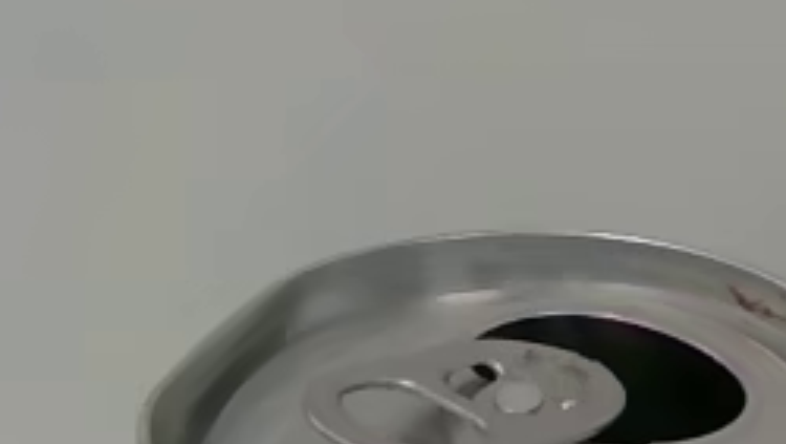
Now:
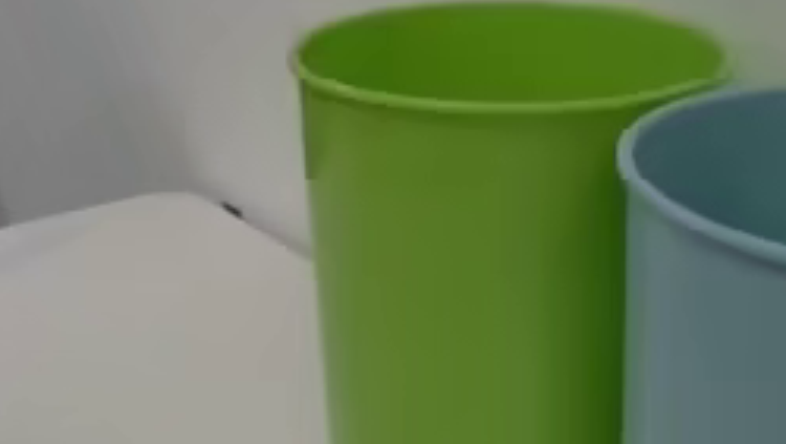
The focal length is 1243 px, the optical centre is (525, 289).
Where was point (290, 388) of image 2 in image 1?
out of view
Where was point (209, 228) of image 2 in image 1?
out of view
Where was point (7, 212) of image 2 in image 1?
out of view
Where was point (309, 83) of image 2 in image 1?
out of view
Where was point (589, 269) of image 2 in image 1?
out of view
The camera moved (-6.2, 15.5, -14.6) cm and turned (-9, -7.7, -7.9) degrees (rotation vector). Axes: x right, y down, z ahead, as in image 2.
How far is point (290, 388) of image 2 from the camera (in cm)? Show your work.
In image 1: out of view, so can't triangulate
Depth ≈ 67.3 cm
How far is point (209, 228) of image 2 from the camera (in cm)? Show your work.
In image 1: out of view, so can't triangulate
Depth ≈ 88.9 cm
